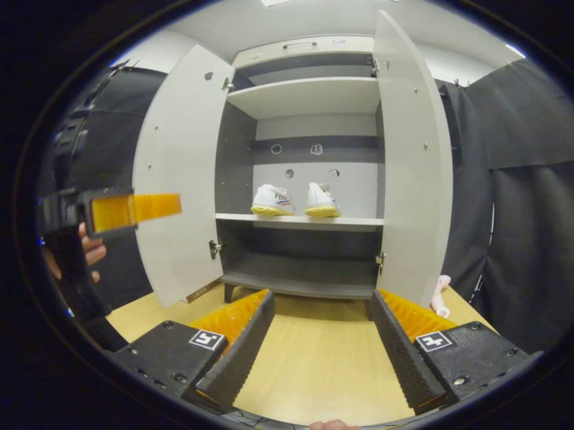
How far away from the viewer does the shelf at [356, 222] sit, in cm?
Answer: About 40.9 centimetres.
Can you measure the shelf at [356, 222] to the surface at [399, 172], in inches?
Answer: About 6.6 inches.
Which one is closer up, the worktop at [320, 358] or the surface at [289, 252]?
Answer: The worktop at [320, 358].
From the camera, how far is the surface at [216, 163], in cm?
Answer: About 55.1 centimetres.
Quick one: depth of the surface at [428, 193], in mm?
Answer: About 173 millimetres.
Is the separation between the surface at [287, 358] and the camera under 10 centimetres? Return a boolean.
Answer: False
